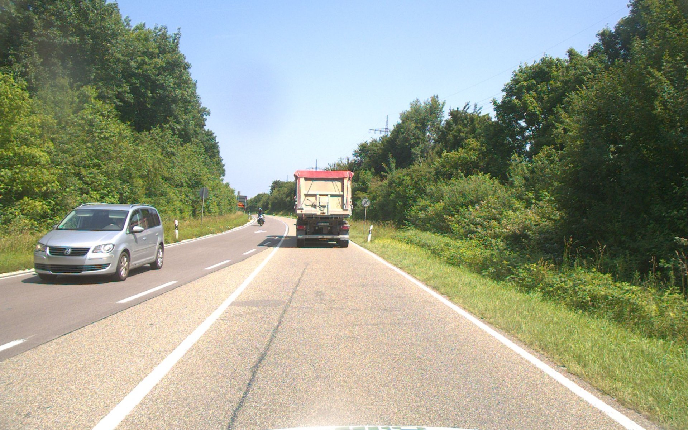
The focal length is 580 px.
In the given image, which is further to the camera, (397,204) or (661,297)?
(397,204)

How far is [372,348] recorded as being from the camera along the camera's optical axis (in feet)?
22.3

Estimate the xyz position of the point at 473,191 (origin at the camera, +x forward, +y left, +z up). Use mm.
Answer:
(31979, -6874, 1049)

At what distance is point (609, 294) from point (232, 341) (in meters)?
6.15

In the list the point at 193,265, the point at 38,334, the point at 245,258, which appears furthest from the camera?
the point at 245,258

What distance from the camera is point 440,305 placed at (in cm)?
1008

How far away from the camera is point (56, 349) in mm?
6528

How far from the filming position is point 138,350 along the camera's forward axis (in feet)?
21.6

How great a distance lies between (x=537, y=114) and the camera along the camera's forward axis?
138 feet

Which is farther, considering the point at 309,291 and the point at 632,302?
the point at 309,291

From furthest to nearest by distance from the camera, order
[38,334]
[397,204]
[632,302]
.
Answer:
[397,204] > [632,302] > [38,334]

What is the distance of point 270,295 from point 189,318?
2626mm

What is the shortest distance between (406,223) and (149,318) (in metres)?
30.4

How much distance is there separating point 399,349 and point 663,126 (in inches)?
368

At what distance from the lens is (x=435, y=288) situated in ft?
41.8

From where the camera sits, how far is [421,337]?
750 centimetres

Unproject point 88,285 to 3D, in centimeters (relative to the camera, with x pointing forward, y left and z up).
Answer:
(1232, 556, -150)

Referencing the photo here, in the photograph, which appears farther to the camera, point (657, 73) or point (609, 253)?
point (609, 253)

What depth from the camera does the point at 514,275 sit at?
14843 mm

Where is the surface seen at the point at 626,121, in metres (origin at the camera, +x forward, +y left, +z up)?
(15.11, -7.22, 2.25)

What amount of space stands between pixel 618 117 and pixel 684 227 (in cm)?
354

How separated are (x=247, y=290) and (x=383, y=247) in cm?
1395

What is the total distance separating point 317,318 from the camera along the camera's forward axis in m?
8.60
